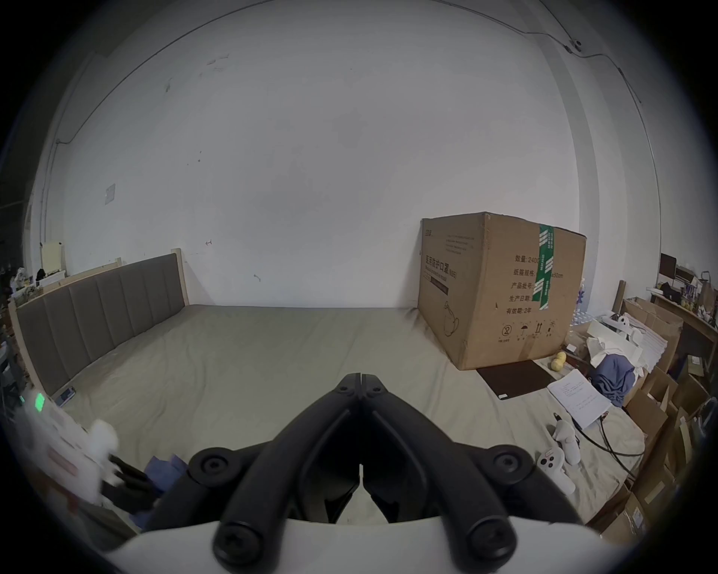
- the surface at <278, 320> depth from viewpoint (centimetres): 99
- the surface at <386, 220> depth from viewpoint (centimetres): 109
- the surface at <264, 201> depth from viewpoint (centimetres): 104
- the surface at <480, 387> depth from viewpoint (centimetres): 52
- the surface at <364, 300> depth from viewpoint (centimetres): 120
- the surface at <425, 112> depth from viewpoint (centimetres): 90
